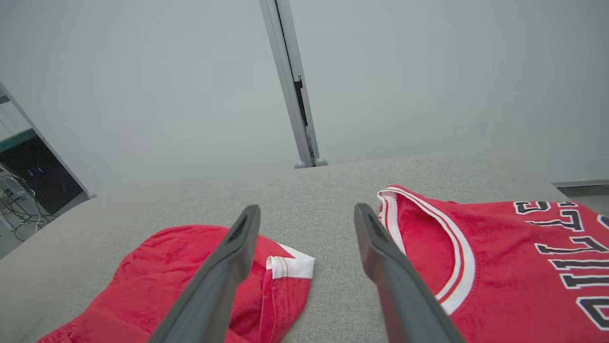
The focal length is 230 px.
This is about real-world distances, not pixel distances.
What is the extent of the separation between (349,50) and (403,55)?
0.446ft

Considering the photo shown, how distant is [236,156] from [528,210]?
756mm

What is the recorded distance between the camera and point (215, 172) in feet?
2.83

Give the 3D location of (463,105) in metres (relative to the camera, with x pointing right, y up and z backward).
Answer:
(0.431, 0.227, -0.626)

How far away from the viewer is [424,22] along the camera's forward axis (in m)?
0.54

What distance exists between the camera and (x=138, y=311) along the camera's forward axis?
0.24 meters

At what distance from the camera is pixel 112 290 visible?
254 mm

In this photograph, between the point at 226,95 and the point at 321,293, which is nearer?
the point at 321,293

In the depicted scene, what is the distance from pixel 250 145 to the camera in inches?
30.86

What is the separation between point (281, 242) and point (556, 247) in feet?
0.94

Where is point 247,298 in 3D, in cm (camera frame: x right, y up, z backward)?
(-5.6, -10.7, -22.9)

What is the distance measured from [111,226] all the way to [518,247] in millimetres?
628

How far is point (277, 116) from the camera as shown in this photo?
0.72 metres

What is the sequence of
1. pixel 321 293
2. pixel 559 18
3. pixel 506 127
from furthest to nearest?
1. pixel 506 127
2. pixel 559 18
3. pixel 321 293

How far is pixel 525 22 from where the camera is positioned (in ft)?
1.64

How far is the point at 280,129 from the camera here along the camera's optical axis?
2.432ft

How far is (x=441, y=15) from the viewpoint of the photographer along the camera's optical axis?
20.68 inches

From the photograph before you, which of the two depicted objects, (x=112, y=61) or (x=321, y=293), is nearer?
(x=321, y=293)

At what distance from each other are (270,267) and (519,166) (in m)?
0.42

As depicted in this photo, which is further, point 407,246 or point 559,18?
point 559,18

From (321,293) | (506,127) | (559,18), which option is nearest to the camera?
(321,293)

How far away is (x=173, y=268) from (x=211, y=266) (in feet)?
0.85

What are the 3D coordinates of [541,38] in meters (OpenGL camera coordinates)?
(0.551, 0.351, -0.510)
